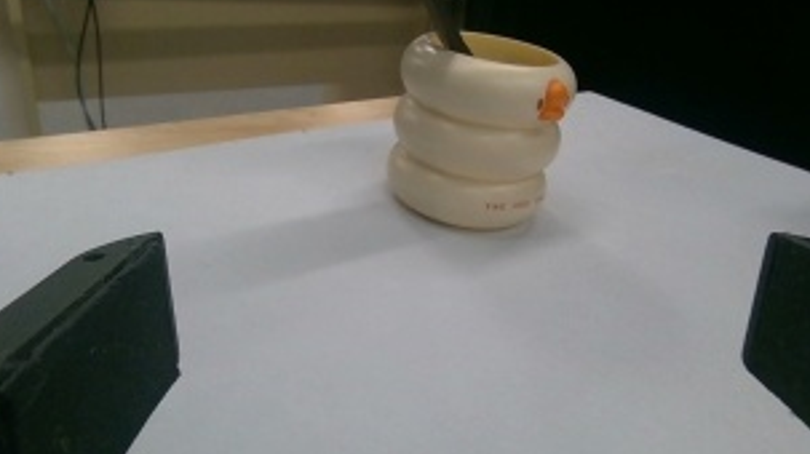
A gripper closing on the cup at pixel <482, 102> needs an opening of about 9.7 centimeters.
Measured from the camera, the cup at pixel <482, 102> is 30.8 centimeters away.
